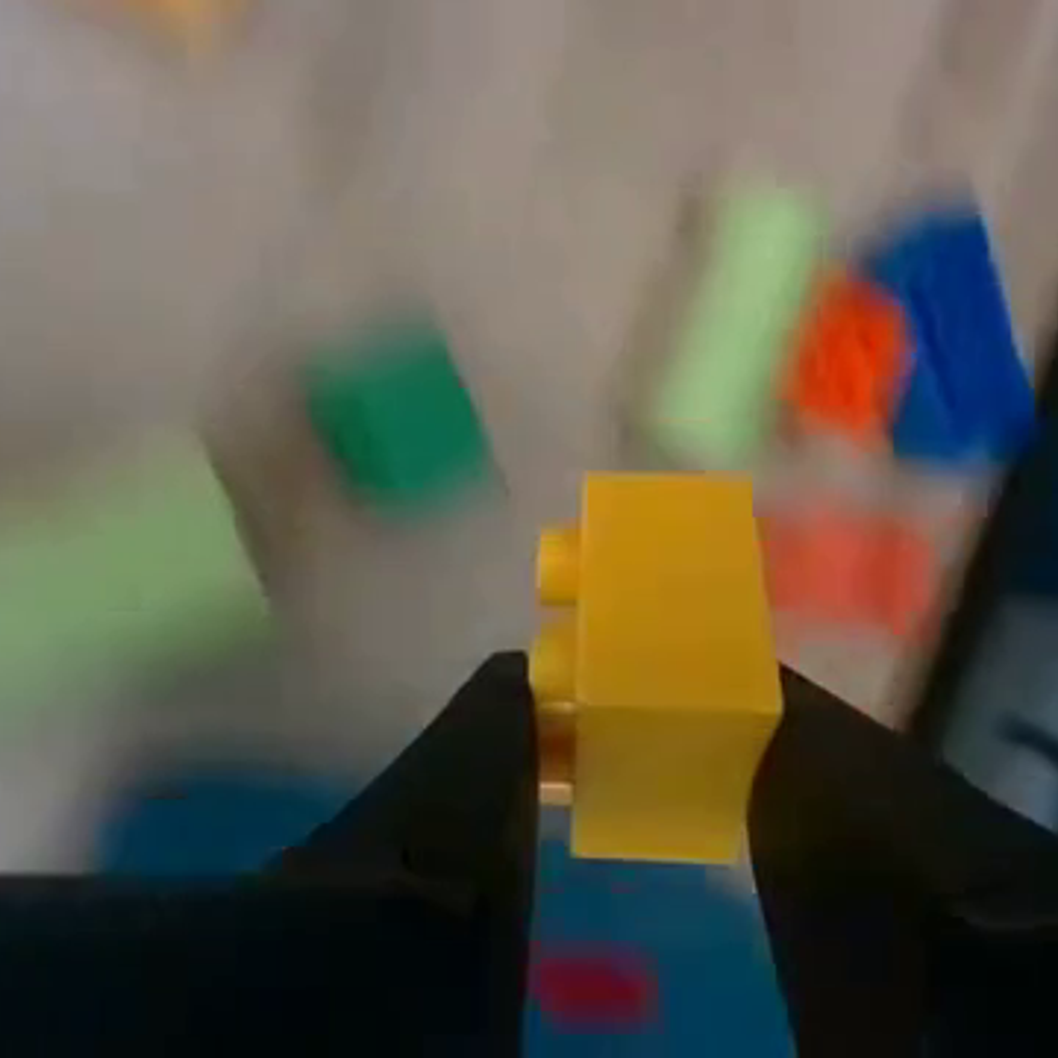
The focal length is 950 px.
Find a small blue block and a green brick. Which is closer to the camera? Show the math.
Small blue block: pixel (965, 412), depth ≈ 25.0 cm
Green brick: pixel (389, 401), depth ≈ 17.0 cm
Comparison: 17.0 < 25.0
Closer to the camera: green brick
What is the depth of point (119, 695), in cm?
19.0
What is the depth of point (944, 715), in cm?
30.5
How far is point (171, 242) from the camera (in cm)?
17.5
